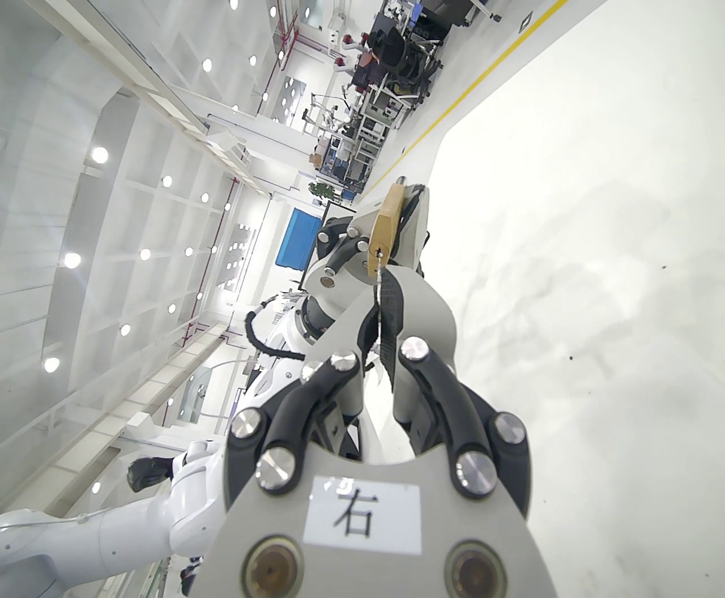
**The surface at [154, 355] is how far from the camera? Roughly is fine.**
About 469 centimetres.

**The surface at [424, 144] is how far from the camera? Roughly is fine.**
About 331 centimetres.

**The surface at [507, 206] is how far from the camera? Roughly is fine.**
About 30 centimetres.

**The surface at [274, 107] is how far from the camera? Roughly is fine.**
About 557 centimetres.

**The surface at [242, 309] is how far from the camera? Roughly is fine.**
About 593 centimetres.

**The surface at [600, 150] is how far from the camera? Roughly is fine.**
About 21 centimetres.

